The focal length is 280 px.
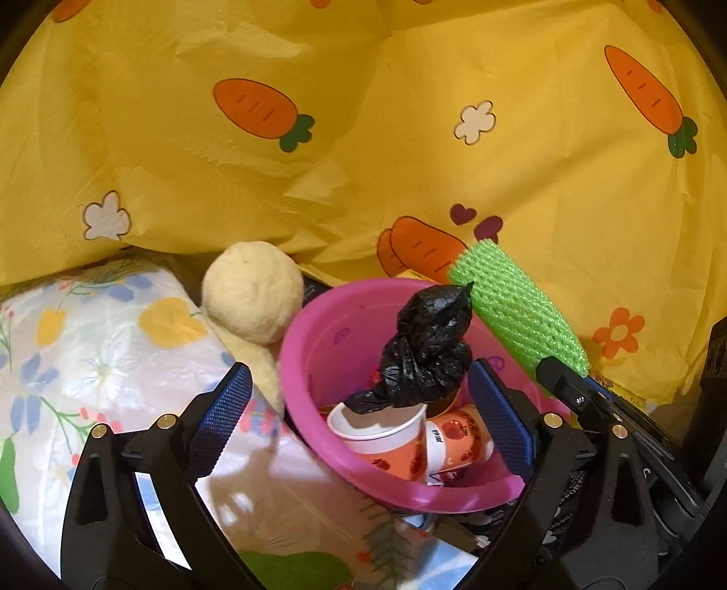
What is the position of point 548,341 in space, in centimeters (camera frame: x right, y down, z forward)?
(11.6, 3.2, 14.0)

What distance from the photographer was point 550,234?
0.971ft

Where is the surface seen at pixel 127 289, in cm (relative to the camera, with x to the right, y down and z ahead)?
(-27.5, 0.0, 24.3)

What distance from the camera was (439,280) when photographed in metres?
0.44

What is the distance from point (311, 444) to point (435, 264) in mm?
355

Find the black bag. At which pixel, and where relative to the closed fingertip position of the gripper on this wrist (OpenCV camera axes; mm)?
[425, 359], offset (40, 7, 28)

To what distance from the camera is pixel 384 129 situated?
38.1 centimetres

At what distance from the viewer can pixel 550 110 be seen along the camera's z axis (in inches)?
8.86

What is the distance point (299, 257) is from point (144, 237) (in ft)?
0.98

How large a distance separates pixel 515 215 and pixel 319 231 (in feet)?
1.10

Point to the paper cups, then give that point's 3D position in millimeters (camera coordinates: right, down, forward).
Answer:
(386, 438), at (17, 92, 153)

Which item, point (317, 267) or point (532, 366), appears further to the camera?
point (317, 267)

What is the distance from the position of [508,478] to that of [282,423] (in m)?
0.17

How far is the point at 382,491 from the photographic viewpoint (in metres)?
0.11

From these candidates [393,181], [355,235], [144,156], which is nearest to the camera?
[144,156]

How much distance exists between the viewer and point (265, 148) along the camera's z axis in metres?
0.36

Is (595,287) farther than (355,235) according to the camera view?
No

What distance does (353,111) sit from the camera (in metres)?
0.38

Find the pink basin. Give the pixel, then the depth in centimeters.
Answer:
(314, 345), 22.2 centimeters

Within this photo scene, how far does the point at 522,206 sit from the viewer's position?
0.31m
